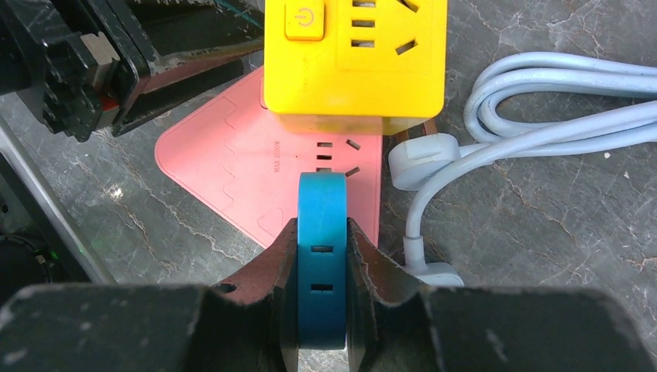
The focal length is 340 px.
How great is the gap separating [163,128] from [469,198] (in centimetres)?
19.9

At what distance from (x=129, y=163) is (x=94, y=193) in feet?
0.123

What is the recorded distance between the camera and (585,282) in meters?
0.176

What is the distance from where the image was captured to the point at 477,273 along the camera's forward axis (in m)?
0.187

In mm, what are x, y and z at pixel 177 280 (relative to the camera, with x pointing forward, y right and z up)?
(228, -102, -64)

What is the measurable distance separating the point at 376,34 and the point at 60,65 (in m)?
0.095

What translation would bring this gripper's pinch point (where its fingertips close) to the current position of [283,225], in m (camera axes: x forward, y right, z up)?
(0.019, -0.020, -0.002)

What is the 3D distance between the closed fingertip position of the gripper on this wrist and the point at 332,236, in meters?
0.038

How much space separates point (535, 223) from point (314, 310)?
0.451 ft

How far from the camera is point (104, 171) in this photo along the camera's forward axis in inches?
9.32

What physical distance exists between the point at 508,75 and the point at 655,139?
0.067 meters

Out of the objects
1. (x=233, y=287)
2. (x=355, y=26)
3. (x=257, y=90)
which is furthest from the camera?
(x=257, y=90)

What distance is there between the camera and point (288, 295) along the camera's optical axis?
0.094 m

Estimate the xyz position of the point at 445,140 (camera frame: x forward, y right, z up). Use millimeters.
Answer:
(158, 56, 22)

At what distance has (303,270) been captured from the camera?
0.111 metres

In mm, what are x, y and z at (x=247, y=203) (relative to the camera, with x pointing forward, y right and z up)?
(168, -40, -8)

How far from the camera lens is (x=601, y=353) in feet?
0.101

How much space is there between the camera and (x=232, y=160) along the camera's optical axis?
0.549 feet

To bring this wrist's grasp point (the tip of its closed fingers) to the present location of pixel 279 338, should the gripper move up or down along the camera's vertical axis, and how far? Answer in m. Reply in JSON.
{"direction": "down", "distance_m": 0.020}

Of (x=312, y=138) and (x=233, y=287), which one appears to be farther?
(x=312, y=138)

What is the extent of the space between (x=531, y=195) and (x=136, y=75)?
190 millimetres

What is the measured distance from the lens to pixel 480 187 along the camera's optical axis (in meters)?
0.185

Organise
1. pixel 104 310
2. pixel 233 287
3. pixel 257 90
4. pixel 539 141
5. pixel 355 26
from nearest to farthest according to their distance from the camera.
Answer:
pixel 104 310
pixel 233 287
pixel 355 26
pixel 539 141
pixel 257 90

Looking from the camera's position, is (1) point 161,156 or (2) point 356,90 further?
(1) point 161,156

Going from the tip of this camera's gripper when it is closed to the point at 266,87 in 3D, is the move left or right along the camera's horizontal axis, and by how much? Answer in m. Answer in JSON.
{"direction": "left", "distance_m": 0.018}

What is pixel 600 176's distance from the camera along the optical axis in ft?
0.566

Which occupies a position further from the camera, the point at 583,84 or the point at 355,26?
the point at 583,84
